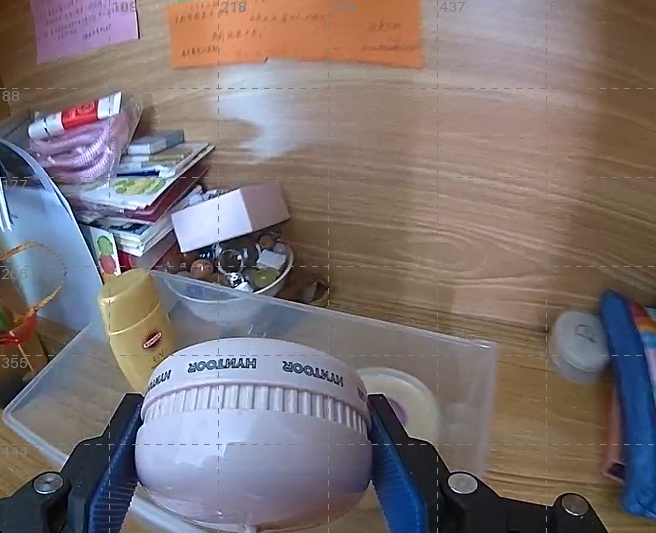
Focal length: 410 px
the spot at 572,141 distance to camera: 10.3 inches
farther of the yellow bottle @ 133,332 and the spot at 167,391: The yellow bottle @ 133,332
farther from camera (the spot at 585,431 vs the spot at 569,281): The spot at 569,281
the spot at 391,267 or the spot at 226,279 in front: The spot at 226,279
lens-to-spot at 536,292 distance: 13.2 inches
